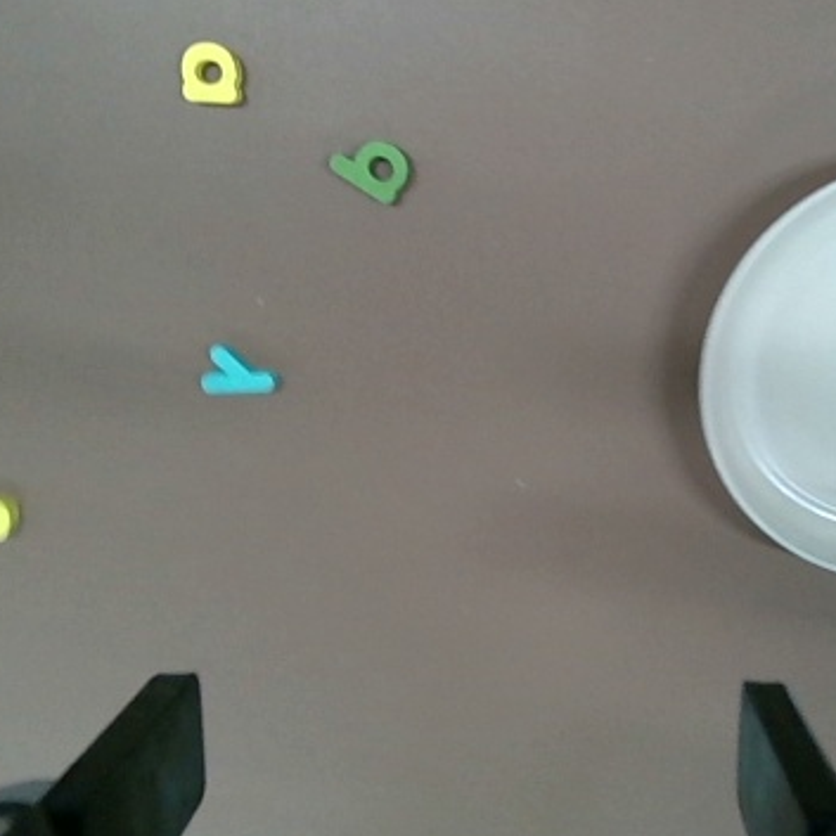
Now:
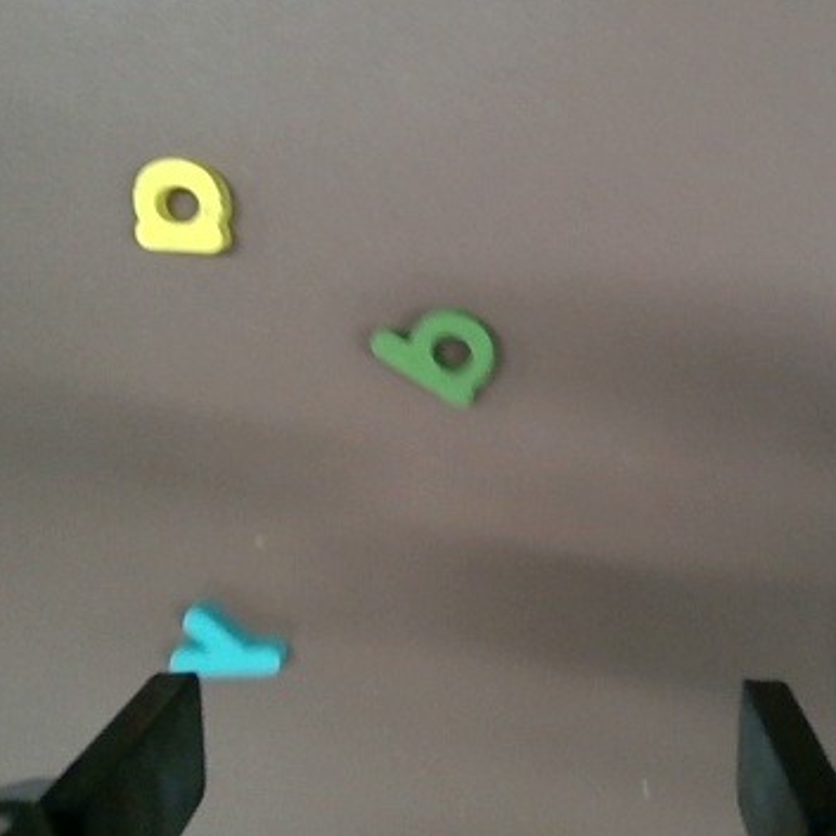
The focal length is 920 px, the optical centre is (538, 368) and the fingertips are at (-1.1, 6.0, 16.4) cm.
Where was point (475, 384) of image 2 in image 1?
[397, 189]
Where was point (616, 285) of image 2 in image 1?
[486, 123]
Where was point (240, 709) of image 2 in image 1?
[248, 419]
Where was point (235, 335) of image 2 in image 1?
[244, 159]
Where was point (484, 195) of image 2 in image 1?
[400, 65]
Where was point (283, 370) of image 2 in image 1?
[274, 182]
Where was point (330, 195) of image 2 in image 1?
[304, 66]
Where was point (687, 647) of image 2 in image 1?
[542, 372]
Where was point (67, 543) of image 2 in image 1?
[136, 302]
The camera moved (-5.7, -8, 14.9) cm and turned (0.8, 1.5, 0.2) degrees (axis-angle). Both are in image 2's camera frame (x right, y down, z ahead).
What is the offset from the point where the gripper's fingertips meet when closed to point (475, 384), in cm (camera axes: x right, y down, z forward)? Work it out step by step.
Match in image 1: (397, 189)
Lens distortion: small
With the camera's turn undone = (397, 189) rotated by (-0.8, -1.5, -0.2) degrees = (372, 202)
Disparity in y = 202 - 384 = -182 px
Pixels from centre = 202 - 368 = -166 px
Depth = (focal length × move down - pixels from centre × move ahead) / disparity = (920 × (-8) - (-166) × 14.9) / (-182) = (-7360 - (-2473.4)) / (-182) = -4886.6 / (-182) = 26.8 cm
Right of the camera = (x - centre x) × depth / focal length = (475 - 538) × 26.8 / 920 = -1.8 cm
Down from the camera = (y - centre y) × depth / focal length = (384 - 368) × 26.8 / 920 = 0.5 cm
Offset = (right, down, depth) - fingertips = (-1.8, 0.5, 26.8) - (-1.1, 6.0, 16.4) = (-0.7, -5.5, 10.4) cm
Between the fingers? no
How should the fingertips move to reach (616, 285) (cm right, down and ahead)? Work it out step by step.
Match in image 1: (486, 123)
Lens distortion: small
With the camera's turn undone = (486, 123) rotated by (-0.8, -1.5, -0.2) degrees = (461, 136)
Disparity in x = 461 - 616 = -155 px
Pixels from centre = 461 - 538 = -77 px
Depth = (focal length × move right - pixels from centre × move ahead) / disparity = (920 × (-5.7) - (-77) × 14.9) / (-155) = (-5244 - (-1147.3)) / (-155) = -4096.7 / (-155) = 26.4 cm
Right of the camera = (x - centre x) × depth / focal length = (616 - 538) × 26.4 / 920 = 2.2 cm
Down from the camera = (y - centre y) × depth / focal length = (285 - 368) × 26.4 / 920 = -2.4 cm
Offset = (right, down, depth) - fingertips = (2.2, -2.4, 26.4) - (-1.1, 6.0, 16.4) = (3.3, -8.4, 10.0) cm
Between the fingers? no
